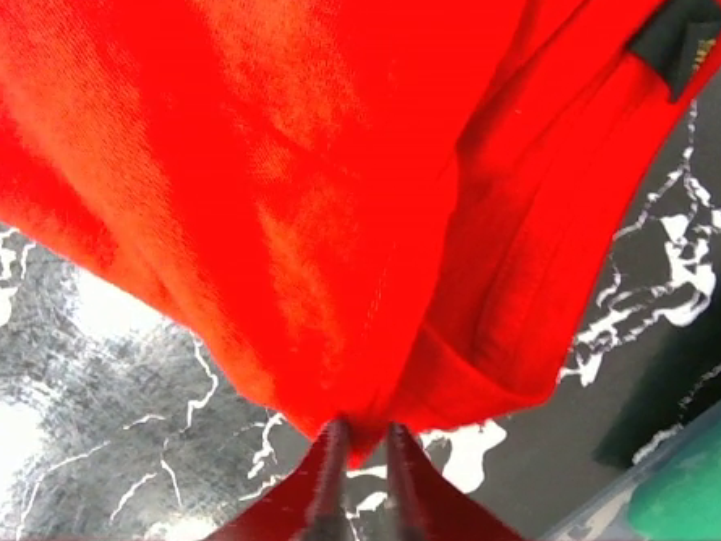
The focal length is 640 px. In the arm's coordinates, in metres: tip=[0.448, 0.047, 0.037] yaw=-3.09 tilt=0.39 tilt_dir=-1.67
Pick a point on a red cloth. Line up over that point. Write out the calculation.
Red cloth: at (363, 167)
Going straight down, the gripper lands at: (364, 424)
Gap right in the image ≈ 0.002 m
Gap up in the image ≈ 0.058 m
Image right, in the arm's axes = (cos(yaw), sin(yaw)) = (cos(-3.09), sin(-3.09)) = (-0.999, -0.052)
Image up, in the arm's axes = (-sin(yaw), cos(yaw)) = (0.052, -0.999)
Move = gap right · image right + gap up · image up = 0.002 · (-0.999, -0.052) + 0.058 · (0.052, -0.999) = (0.001, -0.058) m
Target = tip + move = (0.448, 0.047) + (0.001, -0.058) = (0.449, -0.011) m
Length of the move = √(0.001² + (-0.058)²) = 0.058 m
Lined up before moving (within 0.02 m)? 0.058 ≥ 0.02, so no
